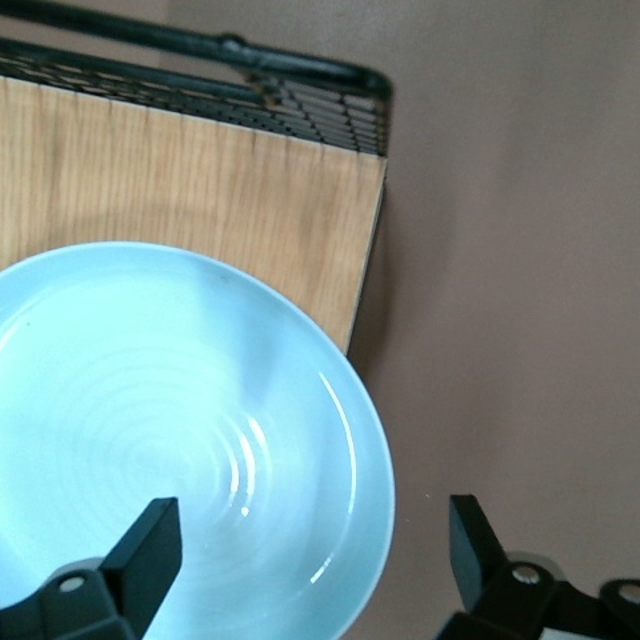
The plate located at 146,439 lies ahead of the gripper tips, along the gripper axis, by 0.028 meters.
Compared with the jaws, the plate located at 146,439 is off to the left.
